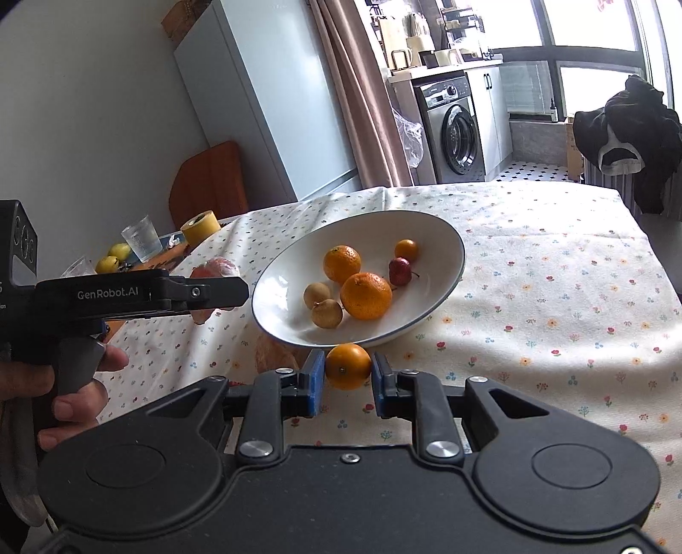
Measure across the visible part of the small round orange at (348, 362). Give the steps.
Real size: about 1.9 cm
Endpoints: (348, 343), (348, 390)
Size in the image = 390 - 343 = 47 px
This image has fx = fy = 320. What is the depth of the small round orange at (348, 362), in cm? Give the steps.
Distance from the camera = focal length * real size / size in the image = 320 * 1.9 / 47 = 12.9 cm
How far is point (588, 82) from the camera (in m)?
1.57
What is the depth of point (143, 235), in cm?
67.3
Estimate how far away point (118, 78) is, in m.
0.90
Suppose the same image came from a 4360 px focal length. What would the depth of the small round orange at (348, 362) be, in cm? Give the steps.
Distance from the camera = focal length * real size / size in the image = 4360 * 1.9 / 47 = 176.3 cm
